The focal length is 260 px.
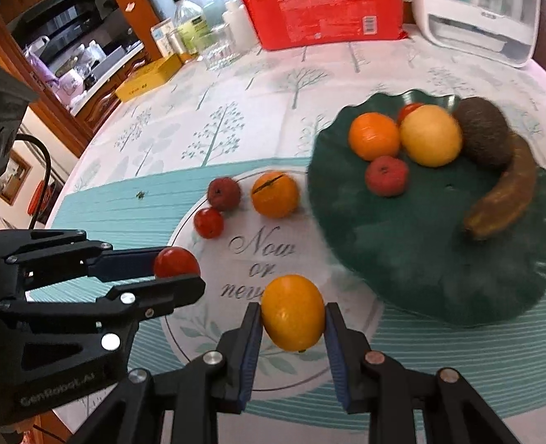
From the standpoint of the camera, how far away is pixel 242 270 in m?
0.201

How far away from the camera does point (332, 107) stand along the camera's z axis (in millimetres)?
276

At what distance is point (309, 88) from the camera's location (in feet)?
1.021

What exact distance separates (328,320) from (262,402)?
9.8 cm

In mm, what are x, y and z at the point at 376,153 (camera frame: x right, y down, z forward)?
(84, -58, 191)

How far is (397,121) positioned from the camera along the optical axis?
0.217m

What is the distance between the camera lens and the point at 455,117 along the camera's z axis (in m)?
0.166

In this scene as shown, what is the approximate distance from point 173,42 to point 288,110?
1.636 ft

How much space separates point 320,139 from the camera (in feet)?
0.701

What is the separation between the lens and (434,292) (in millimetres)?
131

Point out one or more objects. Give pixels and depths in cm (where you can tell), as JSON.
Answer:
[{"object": "glass", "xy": [219, 48]}, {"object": "mat", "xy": [192, 332], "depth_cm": 18.7}, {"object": "dark red fruit", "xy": [224, 194], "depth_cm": 21.7}, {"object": "small tomato", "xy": [209, 223], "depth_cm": 21.3}, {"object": "red package", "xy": [325, 13]}, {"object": "yellow box", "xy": [147, 79], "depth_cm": 50.9}]

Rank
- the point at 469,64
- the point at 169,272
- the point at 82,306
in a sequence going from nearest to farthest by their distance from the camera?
the point at 82,306 → the point at 169,272 → the point at 469,64

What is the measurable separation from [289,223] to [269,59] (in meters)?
0.365

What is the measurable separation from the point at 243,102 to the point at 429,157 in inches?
10.46

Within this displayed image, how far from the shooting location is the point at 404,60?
0.307m

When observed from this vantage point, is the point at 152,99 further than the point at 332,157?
Yes

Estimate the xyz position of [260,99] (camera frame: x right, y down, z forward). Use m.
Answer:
(-0.020, -0.173, 0.328)

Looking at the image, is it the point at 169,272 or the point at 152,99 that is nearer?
the point at 169,272
